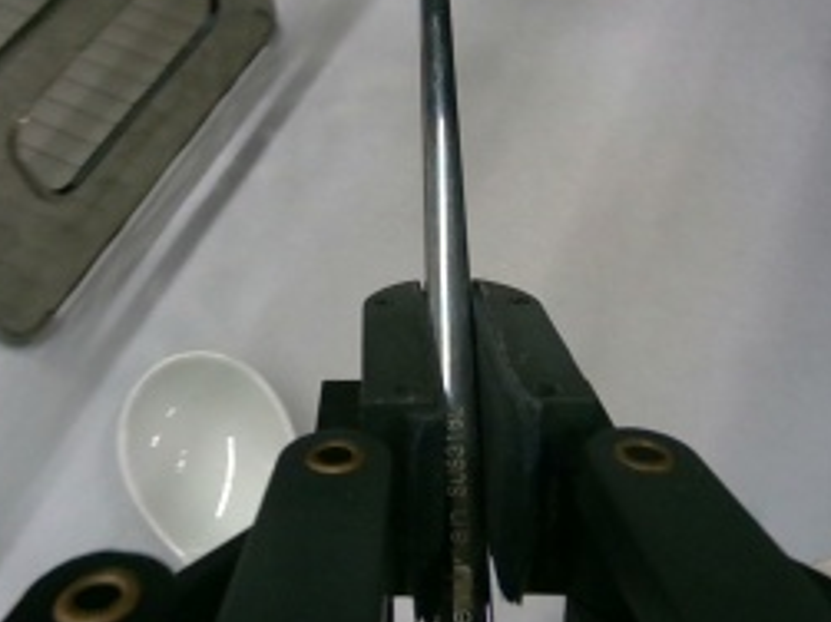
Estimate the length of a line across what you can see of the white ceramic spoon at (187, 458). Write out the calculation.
Real size ≈ 4.4 cm
Edges: (139, 507), (266, 380)
Size in the image = √((266 − 139)² + (507 − 380)²) = 180 px
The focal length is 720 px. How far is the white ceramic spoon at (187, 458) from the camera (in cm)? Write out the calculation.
Distance = focal length × real size / size in the image = 720 × 4.4 / 180 = 17.6 cm
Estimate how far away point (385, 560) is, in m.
0.060
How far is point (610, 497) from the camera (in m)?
0.064
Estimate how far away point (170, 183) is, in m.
0.234
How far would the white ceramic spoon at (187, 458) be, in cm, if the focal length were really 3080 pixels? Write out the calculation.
Distance = focal length × real size / size in the image = 3080 × 4.4 / 180 = 75.3 cm
